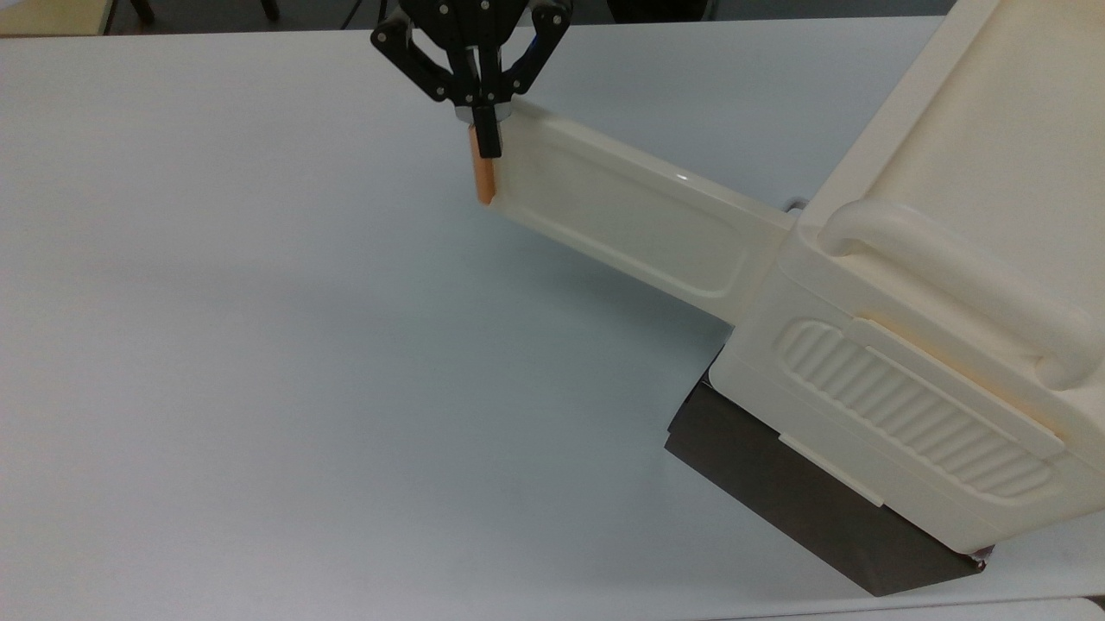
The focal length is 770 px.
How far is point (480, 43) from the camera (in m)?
0.477
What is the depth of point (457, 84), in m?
0.497
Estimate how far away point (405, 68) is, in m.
0.492
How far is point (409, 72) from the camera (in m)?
0.493
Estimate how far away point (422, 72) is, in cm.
49.3
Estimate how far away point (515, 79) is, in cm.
49.5
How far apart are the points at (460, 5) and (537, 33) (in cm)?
5.0
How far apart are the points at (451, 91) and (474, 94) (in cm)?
1.6
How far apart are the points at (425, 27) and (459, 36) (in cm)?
2.2
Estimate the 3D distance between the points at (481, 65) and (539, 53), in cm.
3.8
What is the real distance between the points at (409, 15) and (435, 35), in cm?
1.9
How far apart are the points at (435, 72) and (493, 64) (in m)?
0.050
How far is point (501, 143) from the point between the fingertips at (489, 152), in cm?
1.5
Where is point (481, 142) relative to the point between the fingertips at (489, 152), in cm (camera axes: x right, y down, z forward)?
-0.4, -0.3, -1.5
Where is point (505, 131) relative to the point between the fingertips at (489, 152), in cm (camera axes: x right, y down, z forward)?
1.2, -1.1, -1.6
